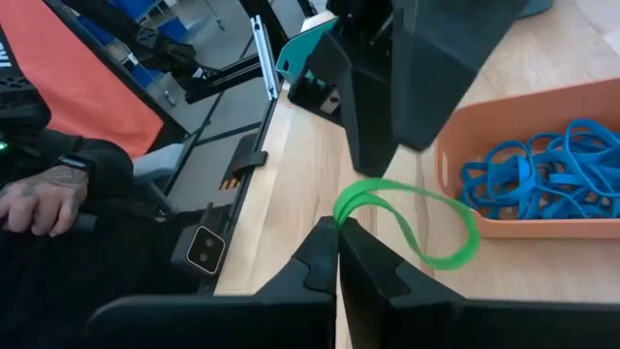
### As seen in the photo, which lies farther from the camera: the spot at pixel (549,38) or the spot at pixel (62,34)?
spot at pixel (62,34)

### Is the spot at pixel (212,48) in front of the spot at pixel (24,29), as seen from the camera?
nope

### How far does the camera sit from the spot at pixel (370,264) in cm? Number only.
7.3

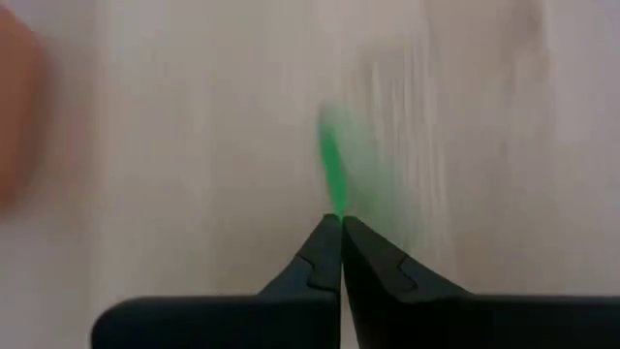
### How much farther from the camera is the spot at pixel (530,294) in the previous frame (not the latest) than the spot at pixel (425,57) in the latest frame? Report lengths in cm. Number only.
8.1

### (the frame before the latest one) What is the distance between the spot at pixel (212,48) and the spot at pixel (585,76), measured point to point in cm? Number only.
396.0

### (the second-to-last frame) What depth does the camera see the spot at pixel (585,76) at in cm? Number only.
29.8

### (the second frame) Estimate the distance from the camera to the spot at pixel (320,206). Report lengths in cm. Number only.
12.2

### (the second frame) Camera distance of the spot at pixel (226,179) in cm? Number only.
12.5

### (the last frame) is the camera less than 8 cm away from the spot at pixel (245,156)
nope

